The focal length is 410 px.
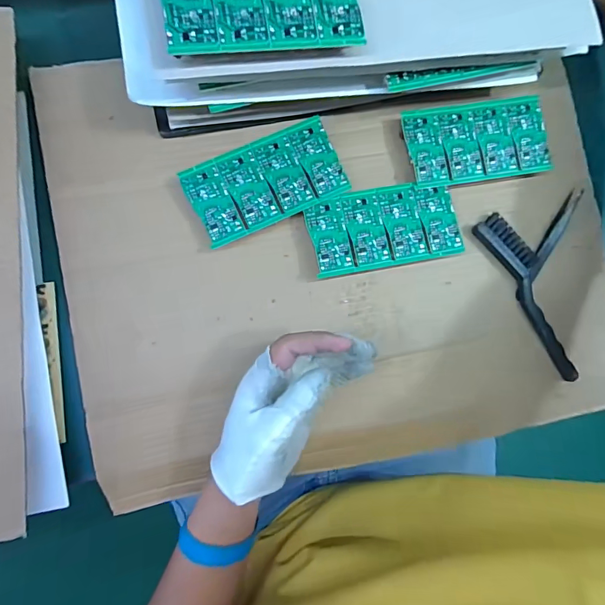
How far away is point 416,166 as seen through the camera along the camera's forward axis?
0.373m

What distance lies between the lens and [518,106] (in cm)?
38.7

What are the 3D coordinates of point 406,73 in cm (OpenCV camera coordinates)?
(8.6, -19.0, 33.6)

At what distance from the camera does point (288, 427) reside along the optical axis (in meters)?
0.284

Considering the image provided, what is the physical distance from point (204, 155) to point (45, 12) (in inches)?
7.61

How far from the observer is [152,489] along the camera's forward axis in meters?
0.360

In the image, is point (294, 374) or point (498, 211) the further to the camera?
point (498, 211)

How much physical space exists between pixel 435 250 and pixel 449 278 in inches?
1.49

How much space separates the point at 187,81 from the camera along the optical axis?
30.4cm

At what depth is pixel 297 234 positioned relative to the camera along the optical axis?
376 millimetres

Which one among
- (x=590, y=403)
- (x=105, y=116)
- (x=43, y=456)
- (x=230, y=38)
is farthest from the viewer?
(x=590, y=403)

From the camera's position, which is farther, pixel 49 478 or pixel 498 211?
pixel 498 211

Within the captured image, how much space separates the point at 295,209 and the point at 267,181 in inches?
1.37

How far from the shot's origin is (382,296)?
0.382 meters

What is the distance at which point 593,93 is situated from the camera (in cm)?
41.6

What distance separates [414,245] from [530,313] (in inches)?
5.14

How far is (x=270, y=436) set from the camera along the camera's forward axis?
283 mm

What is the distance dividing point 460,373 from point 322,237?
0.182 m

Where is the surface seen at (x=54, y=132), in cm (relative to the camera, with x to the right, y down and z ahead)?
(-21.8, -15.0, 35.7)

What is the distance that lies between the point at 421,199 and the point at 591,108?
222 millimetres

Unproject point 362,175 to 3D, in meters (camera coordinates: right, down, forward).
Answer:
(0.058, -0.122, 0.391)

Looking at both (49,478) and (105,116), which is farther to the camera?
(105,116)

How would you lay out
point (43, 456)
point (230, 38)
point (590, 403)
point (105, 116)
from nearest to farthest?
1. point (230, 38)
2. point (43, 456)
3. point (105, 116)
4. point (590, 403)
